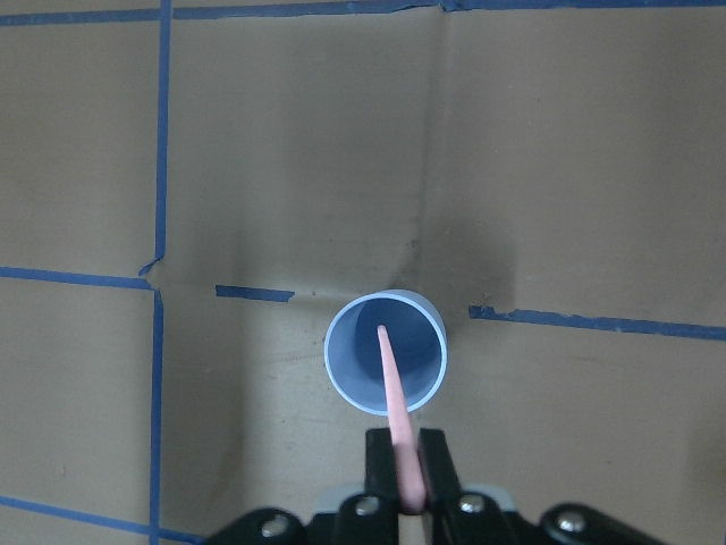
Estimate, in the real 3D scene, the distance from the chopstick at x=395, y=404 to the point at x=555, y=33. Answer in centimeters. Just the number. 33.3
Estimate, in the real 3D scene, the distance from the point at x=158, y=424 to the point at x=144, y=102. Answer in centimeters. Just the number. 29.4
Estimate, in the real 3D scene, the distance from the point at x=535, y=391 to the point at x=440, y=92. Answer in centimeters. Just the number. 24.7
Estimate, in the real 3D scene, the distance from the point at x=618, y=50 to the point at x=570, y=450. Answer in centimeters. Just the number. 30.5
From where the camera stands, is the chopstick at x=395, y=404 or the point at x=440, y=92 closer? chopstick at x=395, y=404
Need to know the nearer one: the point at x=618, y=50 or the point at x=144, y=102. point at x=618, y=50
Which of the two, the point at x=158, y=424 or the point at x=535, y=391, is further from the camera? point at x=158, y=424
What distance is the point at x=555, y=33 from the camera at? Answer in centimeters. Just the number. 39.1
